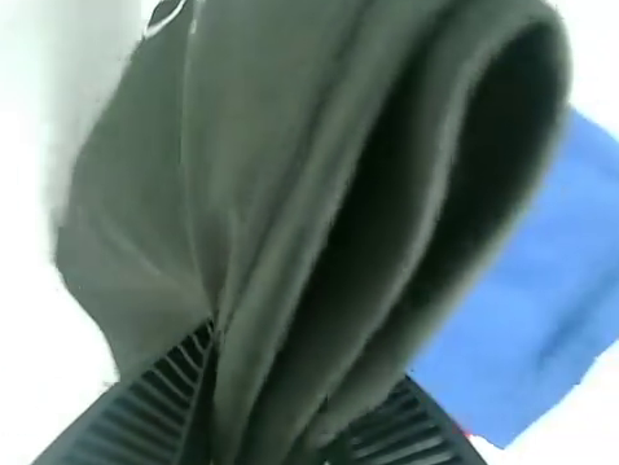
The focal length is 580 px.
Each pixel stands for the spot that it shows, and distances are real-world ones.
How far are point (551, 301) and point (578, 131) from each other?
85mm

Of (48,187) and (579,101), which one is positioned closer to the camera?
(48,187)

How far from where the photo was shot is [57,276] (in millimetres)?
244

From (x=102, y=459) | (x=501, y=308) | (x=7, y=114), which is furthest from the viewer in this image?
(x=501, y=308)

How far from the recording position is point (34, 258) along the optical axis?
0.793 ft

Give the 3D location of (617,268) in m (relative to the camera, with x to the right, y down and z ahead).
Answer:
(0.159, 0.019, 0.306)

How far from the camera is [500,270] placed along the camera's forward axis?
0.284m

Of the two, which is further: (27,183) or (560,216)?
(560,216)

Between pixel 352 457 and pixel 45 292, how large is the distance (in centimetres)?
19.7

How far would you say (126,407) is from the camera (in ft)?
0.314

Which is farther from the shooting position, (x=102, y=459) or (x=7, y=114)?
(x=7, y=114)

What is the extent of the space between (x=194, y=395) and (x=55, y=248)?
0.549 ft

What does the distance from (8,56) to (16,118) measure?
24 mm

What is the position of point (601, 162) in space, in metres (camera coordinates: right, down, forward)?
(0.146, -0.035, 0.298)

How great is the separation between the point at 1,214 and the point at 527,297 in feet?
0.799

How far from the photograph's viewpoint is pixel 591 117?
30.0cm

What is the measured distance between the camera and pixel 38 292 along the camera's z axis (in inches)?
9.60

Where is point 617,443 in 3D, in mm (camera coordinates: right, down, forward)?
(176, 121, 335)

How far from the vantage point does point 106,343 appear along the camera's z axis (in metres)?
0.250

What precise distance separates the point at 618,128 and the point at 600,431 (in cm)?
16.8

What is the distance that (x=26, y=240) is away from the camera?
0.240 metres

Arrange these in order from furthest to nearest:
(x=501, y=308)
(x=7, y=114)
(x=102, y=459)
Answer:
(x=501, y=308), (x=7, y=114), (x=102, y=459)

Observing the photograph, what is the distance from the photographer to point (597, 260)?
302 millimetres
